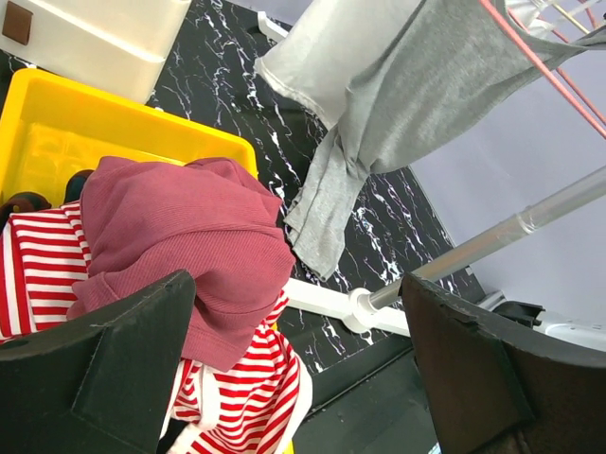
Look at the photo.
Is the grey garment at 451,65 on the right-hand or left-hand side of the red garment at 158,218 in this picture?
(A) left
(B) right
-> (B)
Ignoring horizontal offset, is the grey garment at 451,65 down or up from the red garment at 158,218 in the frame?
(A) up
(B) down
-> (A)
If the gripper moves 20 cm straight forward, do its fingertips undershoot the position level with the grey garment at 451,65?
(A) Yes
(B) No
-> (A)
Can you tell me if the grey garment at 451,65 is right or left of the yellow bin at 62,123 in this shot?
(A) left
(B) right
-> (B)
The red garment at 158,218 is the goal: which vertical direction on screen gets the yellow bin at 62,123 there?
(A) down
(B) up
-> (A)
